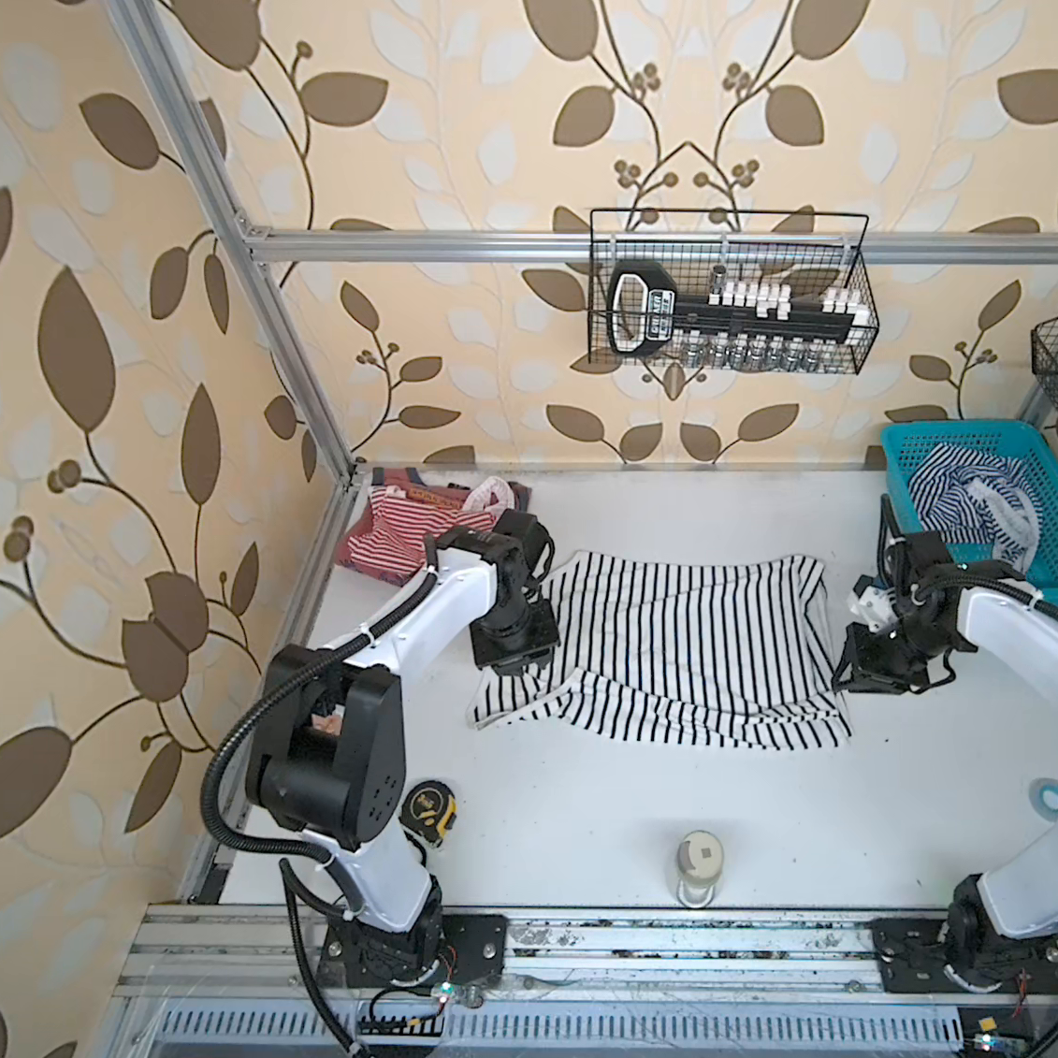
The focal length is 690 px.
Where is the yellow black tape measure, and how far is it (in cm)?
(428, 809), 82.8 cm
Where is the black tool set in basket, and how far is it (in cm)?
(829, 330), 84.8 cm
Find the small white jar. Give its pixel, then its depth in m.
(701, 853), 0.722 m
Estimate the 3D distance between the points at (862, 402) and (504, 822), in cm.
85.7
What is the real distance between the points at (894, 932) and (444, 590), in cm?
62.5
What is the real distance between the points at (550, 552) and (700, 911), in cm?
44.4
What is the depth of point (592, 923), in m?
0.787
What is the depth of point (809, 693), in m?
0.944
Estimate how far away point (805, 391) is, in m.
1.140
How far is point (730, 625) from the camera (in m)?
1.025
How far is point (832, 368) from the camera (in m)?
0.904
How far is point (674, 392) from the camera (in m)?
1.144
